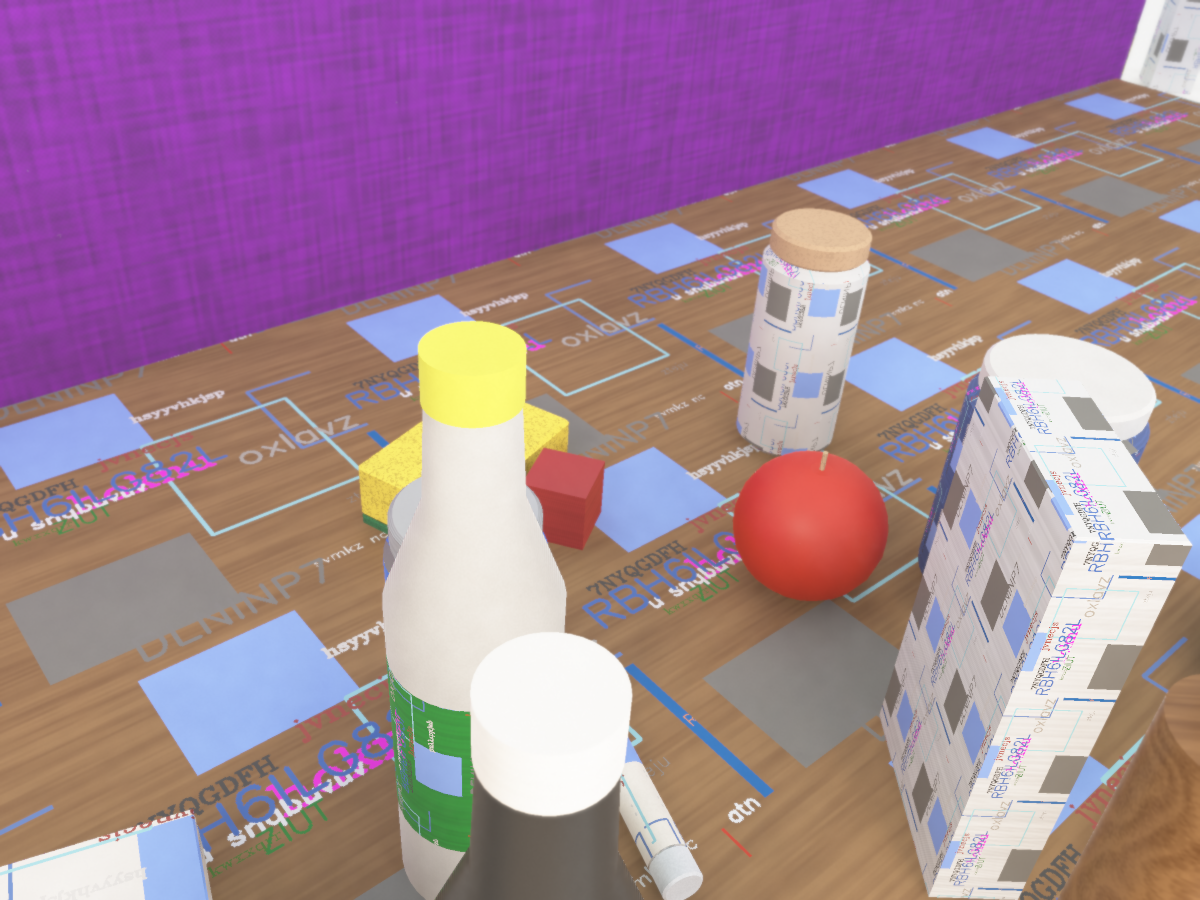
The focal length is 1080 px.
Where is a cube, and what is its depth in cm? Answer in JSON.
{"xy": [567, 495], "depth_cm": 56.8}
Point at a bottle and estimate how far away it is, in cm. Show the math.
Position in the image: (460, 582)
Endpoints: (383, 615), (565, 601)
Size in the image = √((565 − 383)² + (615 − 601)²) = 183 px
Physical size ≈ 5.8 cm
Distance = focal length × physical size / size in the image = 1080 × 5.8 / 183 = 34.2 cm
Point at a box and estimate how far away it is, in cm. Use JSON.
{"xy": [1022, 631], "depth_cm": 35.3}
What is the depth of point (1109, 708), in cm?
36.4
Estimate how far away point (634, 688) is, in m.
0.508
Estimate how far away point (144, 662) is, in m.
0.504
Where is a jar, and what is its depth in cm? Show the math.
Position in the image: (803, 330)
Endpoints: (752, 322), (852, 344)
Size in the image = √((852 − 752)² + (344 − 322)²) = 102 px
Physical size ≈ 5.9 cm
Distance = focal length × physical size / size in the image = 1080 × 5.9 / 102 = 62.5 cm
